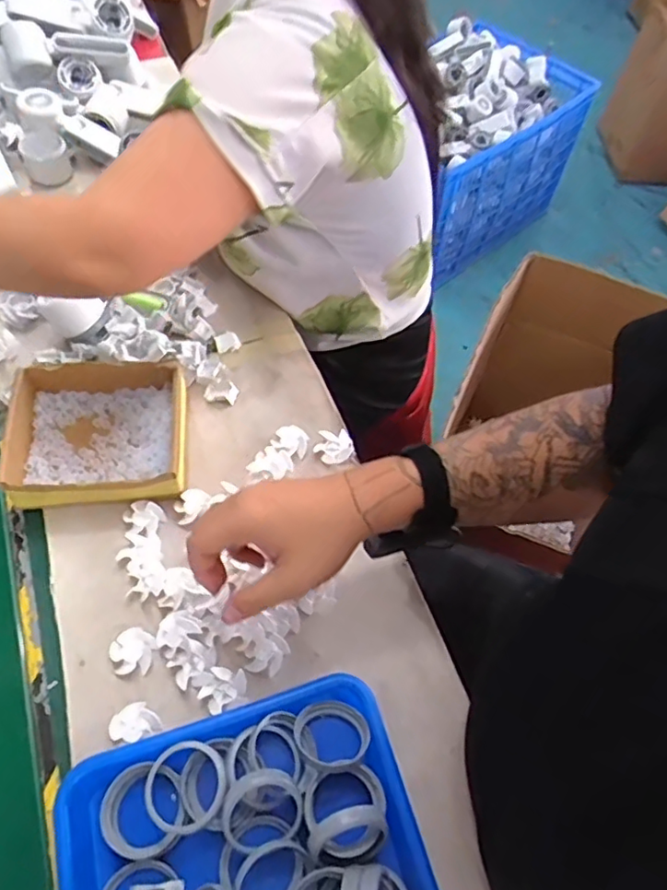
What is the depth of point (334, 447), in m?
0.612
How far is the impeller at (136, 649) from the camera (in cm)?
49.8
